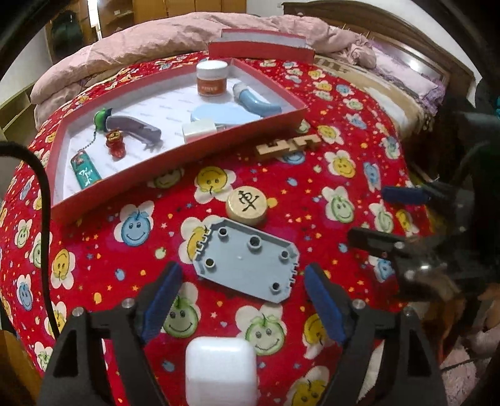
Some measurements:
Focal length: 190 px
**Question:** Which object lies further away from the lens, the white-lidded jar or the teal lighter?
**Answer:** the white-lidded jar

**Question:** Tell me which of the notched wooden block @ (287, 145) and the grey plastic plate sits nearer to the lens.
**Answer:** the grey plastic plate

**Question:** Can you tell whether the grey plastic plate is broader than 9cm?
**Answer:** no

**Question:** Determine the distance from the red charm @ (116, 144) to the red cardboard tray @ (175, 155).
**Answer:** roughly 8.4cm

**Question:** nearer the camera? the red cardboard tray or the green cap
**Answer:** the red cardboard tray

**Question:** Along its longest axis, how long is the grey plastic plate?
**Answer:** roughly 6.9cm

